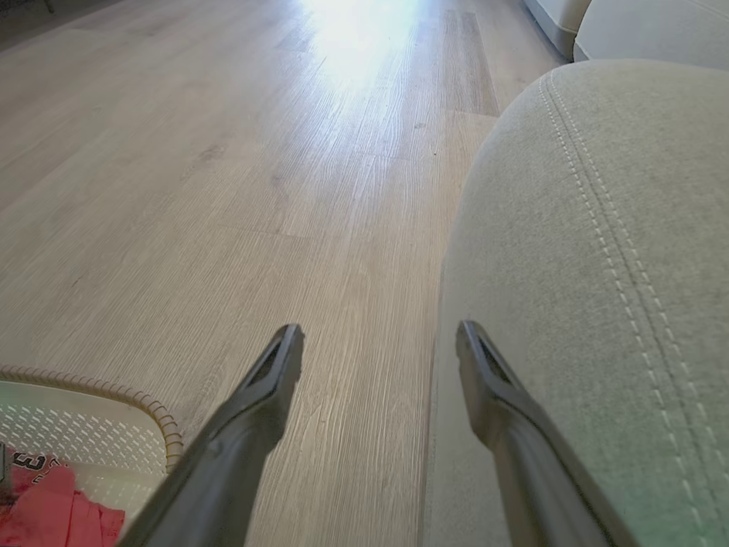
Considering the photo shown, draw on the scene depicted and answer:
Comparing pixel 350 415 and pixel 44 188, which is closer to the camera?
pixel 350 415

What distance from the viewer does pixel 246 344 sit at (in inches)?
19.56

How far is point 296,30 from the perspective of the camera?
4.709 ft

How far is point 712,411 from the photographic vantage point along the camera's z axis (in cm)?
9.5

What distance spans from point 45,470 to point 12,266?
37.4cm

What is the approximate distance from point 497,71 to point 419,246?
0.97m

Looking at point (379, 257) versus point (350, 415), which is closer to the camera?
point (350, 415)

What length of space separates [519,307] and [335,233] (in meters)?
0.50

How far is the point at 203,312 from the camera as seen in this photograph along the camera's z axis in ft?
1.73

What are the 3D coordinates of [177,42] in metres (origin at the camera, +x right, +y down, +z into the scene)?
(-0.624, -0.772, 1.275)

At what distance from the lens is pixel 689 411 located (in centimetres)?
9.8

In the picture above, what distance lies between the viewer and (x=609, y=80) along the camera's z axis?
0.24 m

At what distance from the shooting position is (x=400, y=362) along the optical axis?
49.2 cm

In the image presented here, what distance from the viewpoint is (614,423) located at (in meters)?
0.11

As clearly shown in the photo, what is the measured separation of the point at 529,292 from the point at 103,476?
1.264 ft

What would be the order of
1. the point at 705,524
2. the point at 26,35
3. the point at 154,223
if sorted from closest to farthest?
1. the point at 705,524
2. the point at 154,223
3. the point at 26,35

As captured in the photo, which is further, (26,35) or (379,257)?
(26,35)

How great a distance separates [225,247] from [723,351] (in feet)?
2.00

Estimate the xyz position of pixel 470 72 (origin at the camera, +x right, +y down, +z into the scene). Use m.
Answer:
(0.350, -0.664, 1.249)

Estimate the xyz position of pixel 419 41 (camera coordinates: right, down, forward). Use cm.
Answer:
(20.8, -88.0, 143.7)

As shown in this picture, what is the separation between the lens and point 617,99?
22.1 cm

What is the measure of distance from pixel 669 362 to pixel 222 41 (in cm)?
156.0

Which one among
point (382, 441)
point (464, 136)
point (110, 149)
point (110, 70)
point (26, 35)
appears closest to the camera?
point (382, 441)
